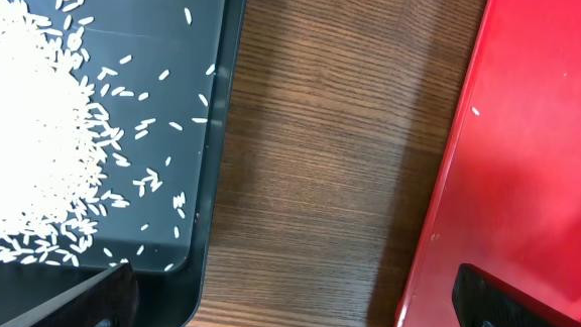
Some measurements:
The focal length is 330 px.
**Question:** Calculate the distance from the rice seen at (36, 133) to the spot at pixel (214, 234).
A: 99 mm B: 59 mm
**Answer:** A

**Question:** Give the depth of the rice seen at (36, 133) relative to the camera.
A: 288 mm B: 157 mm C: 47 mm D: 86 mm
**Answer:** B

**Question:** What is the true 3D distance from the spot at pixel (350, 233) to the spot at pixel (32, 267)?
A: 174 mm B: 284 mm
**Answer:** A

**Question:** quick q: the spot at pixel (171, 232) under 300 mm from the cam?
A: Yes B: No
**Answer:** A

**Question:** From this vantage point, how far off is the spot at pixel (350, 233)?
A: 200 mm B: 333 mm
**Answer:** A

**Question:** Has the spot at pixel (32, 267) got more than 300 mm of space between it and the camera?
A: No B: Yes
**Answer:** A

